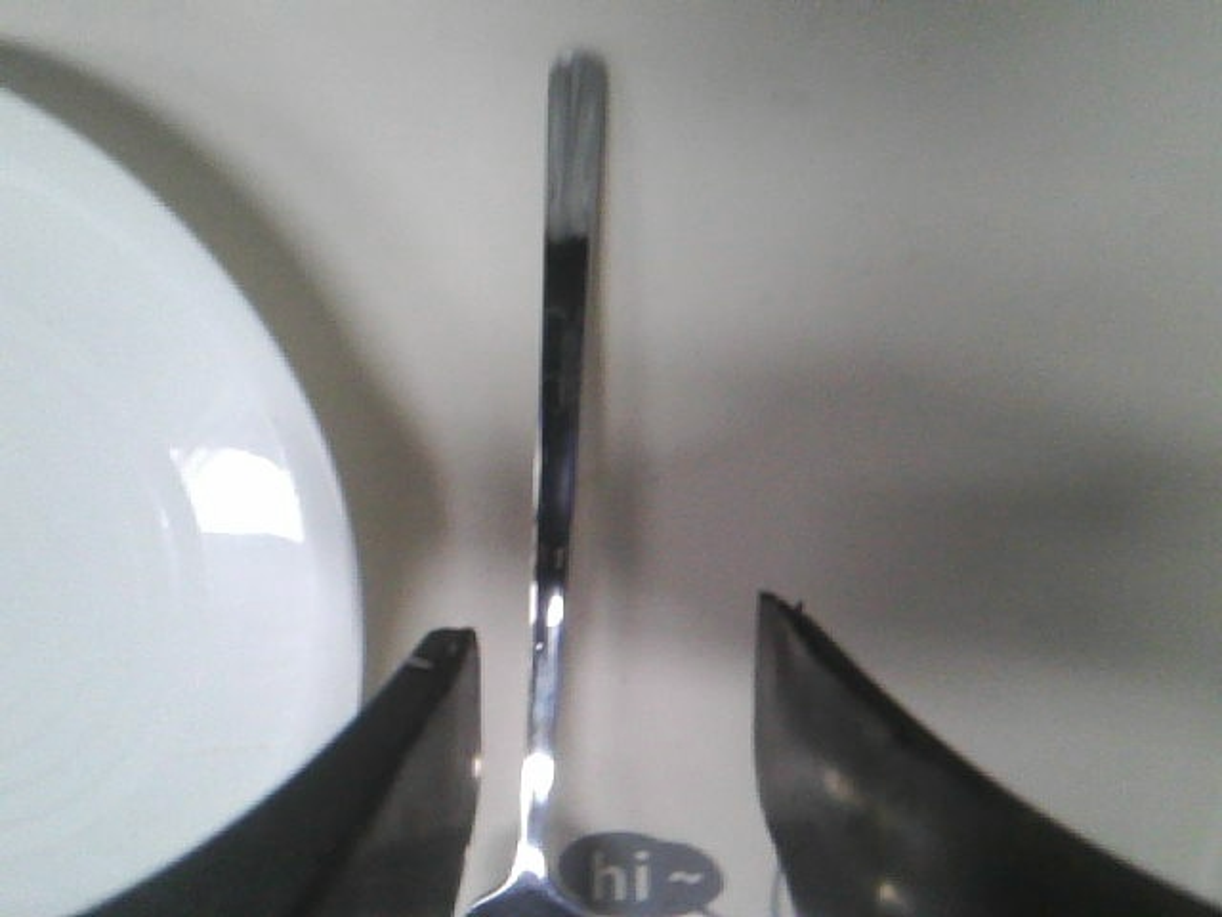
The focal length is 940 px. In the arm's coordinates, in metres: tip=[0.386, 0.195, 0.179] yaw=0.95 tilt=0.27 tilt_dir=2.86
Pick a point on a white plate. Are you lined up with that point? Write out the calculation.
White plate: at (180, 610)
Spot straight below the gripper: (653, 576)
Error right in the image ≈ -0.087 m
Error up in the image ≈ -0.003 m
Image right, in the arm's axes = (cos(yaw), sin(yaw)) = (cos(0.95), sin(0.95)) = (0.582, 0.813)
Image up, in the arm's axes = (-sin(yaw), cos(yaw)) = (-0.813, 0.582)
Move = error right × image right + error up × image up = -0.087 × (0.582, 0.813) + (-0.003) × (-0.813, 0.582) = (-0.048, -0.072) m
New position = tip + move = (0.386, 0.195) + (-0.048, -0.072) = (0.338, 0.123) m
Distance to move = √((-0.048)² + (-0.072)²) = 0.087 m
Lined up (within 0.02 m)? 0.087 ≥ 0.02, so no
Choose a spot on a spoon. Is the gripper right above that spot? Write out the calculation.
Spoon: at (569, 132)
Spot straight below the gripper: (653, 576)
Error right in the image ≈ -0.012 m
Error up in the image ≈ 0.079 m
Image right, in the arm's axes = (cos(yaw), sin(yaw)) = (cos(0.95), sin(0.95)) = (0.582, 0.813)
Image up, in the arm's axes = (-sin(yaw), cos(yaw)) = (-0.813, 0.582)
Move = error right × image right + error up × image up = -0.012 × (0.582, 0.813) + 0.079 × (-0.813, 0.582) = (-0.071, 0.036) m
New position = tip + move = (0.386, 0.195) + (-0.071, 0.036) = (0.315, 0.231) m
Distance to move = √((-0.071)² + 0.036²) = 0.080 m
Lined up (within 0.02 m)? 0.080 ≥ 0.02, so no
